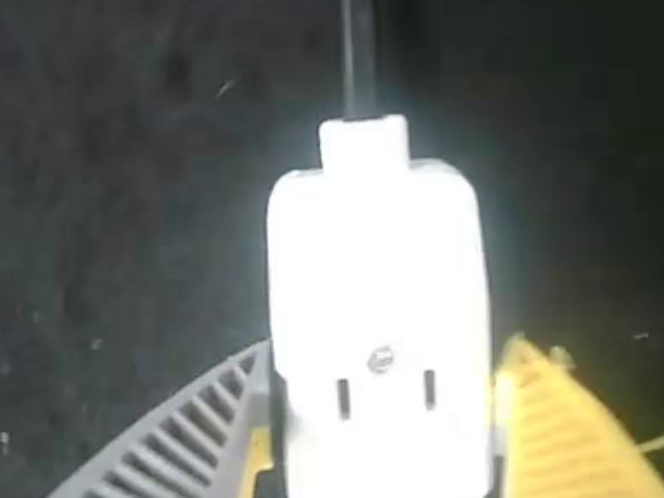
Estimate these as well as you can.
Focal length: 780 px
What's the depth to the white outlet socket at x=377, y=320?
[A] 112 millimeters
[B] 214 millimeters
[A] 112 millimeters
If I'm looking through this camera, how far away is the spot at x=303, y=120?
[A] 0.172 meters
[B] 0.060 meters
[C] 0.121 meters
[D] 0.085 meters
[C] 0.121 meters
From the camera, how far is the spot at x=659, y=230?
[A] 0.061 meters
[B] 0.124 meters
[B] 0.124 meters
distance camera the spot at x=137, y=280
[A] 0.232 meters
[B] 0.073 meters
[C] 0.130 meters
[C] 0.130 meters
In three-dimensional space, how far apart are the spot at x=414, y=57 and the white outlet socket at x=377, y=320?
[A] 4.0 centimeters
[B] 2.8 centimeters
[A] 4.0 centimeters
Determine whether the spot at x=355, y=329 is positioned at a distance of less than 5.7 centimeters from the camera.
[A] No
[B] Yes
[A] No
